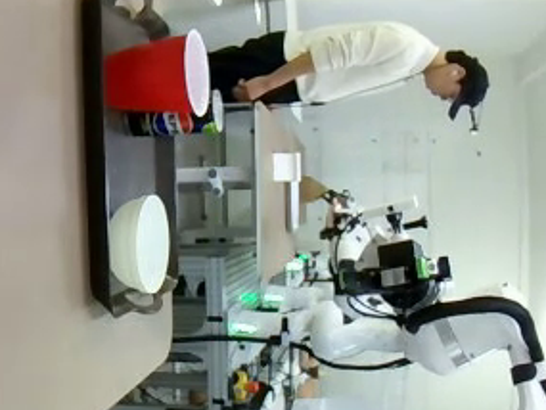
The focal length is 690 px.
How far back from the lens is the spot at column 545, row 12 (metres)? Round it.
about 4.19 m
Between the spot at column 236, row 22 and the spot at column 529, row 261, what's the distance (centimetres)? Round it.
about 274 cm
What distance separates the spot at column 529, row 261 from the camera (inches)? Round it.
about 192 in
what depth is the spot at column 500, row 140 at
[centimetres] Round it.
about 490 cm
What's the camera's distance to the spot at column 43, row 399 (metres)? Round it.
about 0.61 m
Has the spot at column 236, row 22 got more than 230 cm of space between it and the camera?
yep
